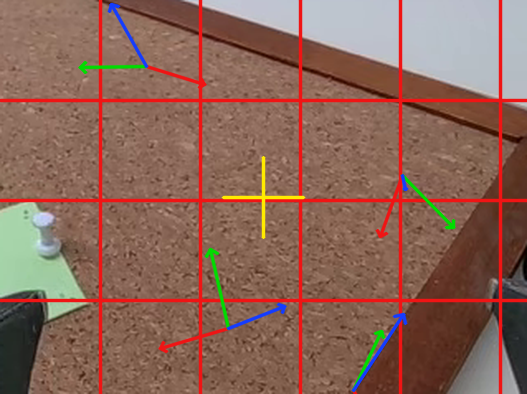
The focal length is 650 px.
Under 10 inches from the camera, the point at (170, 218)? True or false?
True.
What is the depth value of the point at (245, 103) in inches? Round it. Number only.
10
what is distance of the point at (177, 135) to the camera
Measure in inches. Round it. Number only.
9
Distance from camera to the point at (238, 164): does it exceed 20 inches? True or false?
False.
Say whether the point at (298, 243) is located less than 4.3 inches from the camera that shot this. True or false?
False.
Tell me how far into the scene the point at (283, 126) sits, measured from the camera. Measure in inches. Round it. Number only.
9
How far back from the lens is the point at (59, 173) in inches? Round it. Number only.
9
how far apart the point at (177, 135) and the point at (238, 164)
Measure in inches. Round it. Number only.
1
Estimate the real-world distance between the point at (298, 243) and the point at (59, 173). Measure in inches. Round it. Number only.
3
